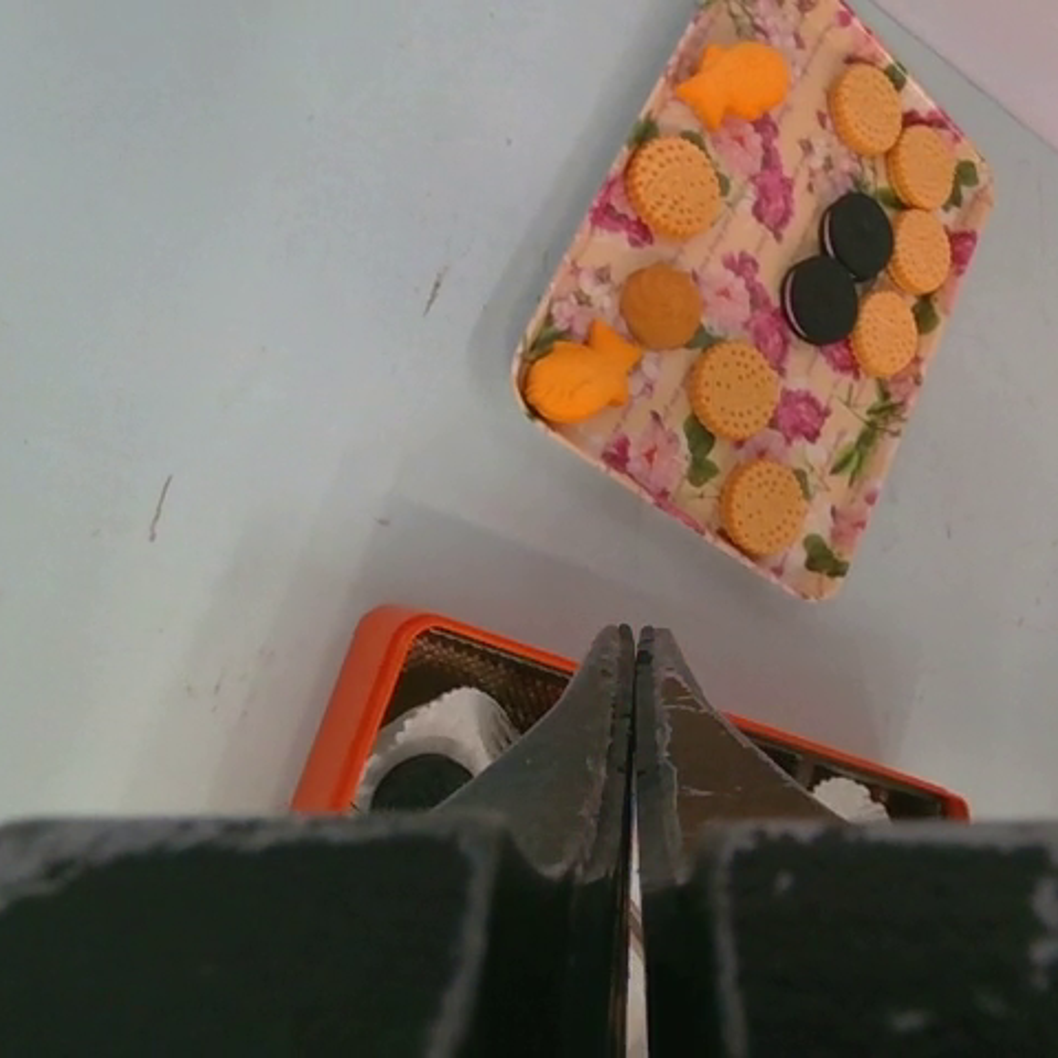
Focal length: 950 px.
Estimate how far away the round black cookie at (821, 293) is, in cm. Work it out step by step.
True span: about 4.6 cm
Edge pixels: (821, 256), (821, 344)
Span in the image = 344 - 256 = 88 px
Depth = focal length * true span / span in the image = 950 * 4.6 / 88 = 49.7 cm
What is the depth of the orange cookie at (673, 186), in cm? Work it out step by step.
True span: about 4.7 cm
Edge pixels: (650, 140), (696, 233)
Span in the image = sqrt((696 - 650)^2 + (233 - 140)^2) = 104 px
Depth = focal length * true span / span in the image = 950 * 4.7 / 104 = 42.9 cm
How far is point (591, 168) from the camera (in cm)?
44.0
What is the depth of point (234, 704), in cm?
36.1
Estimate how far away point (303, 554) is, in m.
0.374
